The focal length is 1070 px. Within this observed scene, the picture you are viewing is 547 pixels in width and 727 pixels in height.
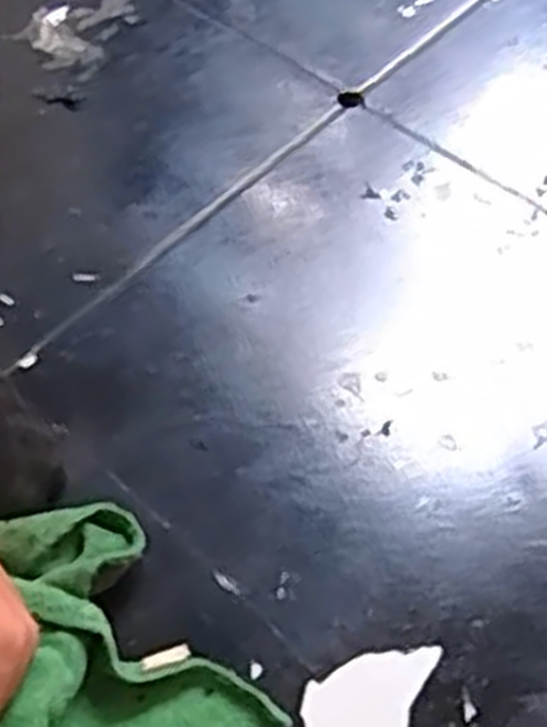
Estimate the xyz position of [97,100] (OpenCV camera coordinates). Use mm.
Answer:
(-125, -187, 748)

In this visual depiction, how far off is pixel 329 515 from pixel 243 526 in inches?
1.75

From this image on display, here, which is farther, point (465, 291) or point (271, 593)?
point (465, 291)

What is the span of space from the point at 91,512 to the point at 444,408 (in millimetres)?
199

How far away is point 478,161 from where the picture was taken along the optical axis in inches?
28.46

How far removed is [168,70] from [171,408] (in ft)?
0.956

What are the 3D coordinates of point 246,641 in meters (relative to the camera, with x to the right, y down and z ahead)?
(-0.013, 0.130, 0.508)

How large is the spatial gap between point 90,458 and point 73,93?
308mm

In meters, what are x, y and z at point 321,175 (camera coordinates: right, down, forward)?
(0.032, -0.125, 0.709)

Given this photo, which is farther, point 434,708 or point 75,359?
point 75,359

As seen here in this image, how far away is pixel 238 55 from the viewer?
0.781 m

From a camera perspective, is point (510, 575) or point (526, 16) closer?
point (510, 575)

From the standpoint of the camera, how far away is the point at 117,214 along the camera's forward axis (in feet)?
2.275

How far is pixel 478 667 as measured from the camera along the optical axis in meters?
0.505

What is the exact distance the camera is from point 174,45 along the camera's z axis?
0.784 meters

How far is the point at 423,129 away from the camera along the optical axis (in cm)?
73.8

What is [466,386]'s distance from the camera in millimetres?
596

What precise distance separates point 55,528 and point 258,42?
43.5cm

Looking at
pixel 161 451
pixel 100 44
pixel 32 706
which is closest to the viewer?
pixel 32 706

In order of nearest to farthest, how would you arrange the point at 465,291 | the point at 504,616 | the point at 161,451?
1. the point at 504,616
2. the point at 161,451
3. the point at 465,291

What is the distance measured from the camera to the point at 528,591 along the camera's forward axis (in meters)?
0.530

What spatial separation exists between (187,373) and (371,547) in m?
0.152

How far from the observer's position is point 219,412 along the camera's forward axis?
23.69 inches
